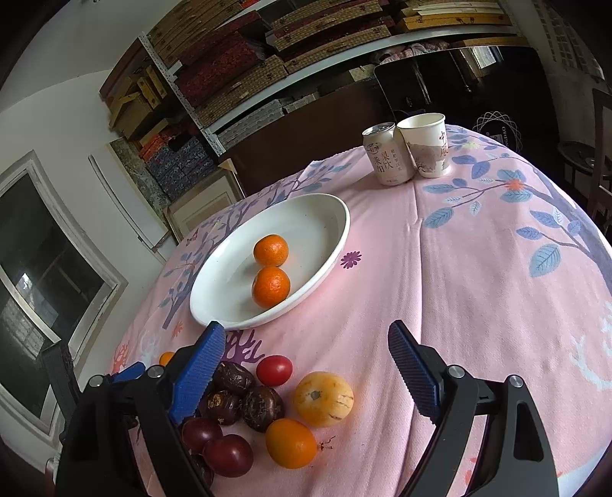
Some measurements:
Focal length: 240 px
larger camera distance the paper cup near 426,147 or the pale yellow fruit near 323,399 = the paper cup
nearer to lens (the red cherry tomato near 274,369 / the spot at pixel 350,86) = the red cherry tomato near 274,369
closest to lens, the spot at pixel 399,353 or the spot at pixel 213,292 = the spot at pixel 399,353
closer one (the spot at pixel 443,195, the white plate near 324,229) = the spot at pixel 443,195
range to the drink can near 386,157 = 12.0 inches
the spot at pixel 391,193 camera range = 12.7 inches
